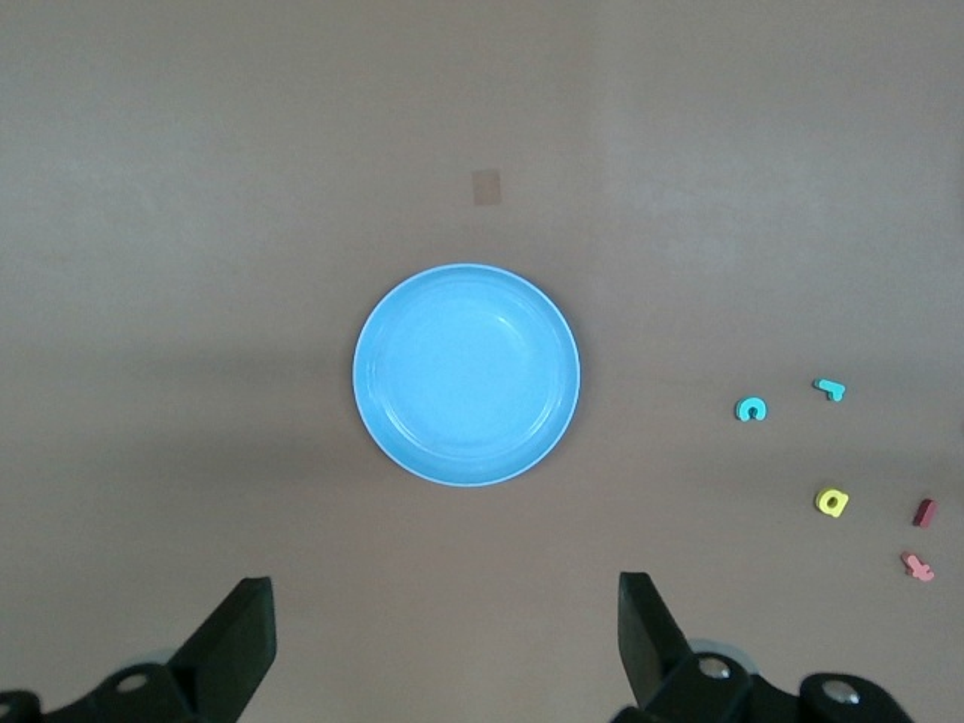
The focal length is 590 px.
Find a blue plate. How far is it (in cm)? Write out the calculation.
Location: (469, 375)
Endpoints: (353, 375), (580, 375)
Apparent size = 580 - 353 = 227 px
Actual size ≈ 19.9 cm
Distance = focal length * actual size / apparent size = 590 * 19.9 / 227 = 51.7 cm
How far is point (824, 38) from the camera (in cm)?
49.0
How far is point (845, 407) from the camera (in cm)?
54.3
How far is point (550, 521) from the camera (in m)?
0.56
